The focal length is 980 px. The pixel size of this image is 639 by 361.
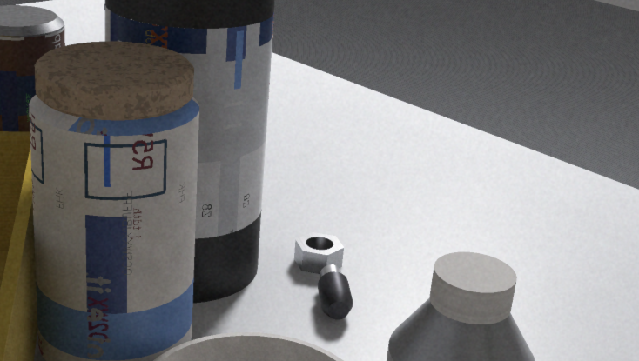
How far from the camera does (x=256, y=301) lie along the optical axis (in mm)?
543

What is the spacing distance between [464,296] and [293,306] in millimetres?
211

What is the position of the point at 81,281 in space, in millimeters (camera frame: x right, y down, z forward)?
(-106, 45, 434)

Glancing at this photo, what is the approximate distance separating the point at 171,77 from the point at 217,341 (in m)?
0.133

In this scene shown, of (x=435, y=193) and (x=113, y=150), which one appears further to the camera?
(x=435, y=193)

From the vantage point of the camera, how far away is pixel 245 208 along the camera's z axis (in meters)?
0.531

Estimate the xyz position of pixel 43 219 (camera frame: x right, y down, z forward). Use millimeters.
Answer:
(-123, 17, 434)

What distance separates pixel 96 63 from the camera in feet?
1.401

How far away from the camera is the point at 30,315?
0.460m

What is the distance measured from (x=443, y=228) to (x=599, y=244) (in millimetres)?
103

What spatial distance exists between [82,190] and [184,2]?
0.109 metres

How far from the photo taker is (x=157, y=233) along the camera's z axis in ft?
1.421

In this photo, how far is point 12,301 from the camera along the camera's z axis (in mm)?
385

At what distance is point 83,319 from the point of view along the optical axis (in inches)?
17.42

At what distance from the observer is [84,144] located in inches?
16.03

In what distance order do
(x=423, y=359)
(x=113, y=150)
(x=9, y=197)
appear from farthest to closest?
1. (x=9, y=197)
2. (x=113, y=150)
3. (x=423, y=359)

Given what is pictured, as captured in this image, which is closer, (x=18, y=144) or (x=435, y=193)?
(x=18, y=144)
